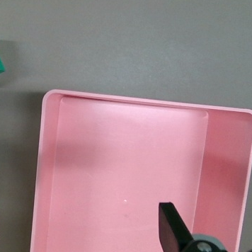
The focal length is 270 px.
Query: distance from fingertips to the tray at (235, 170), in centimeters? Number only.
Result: 24.7
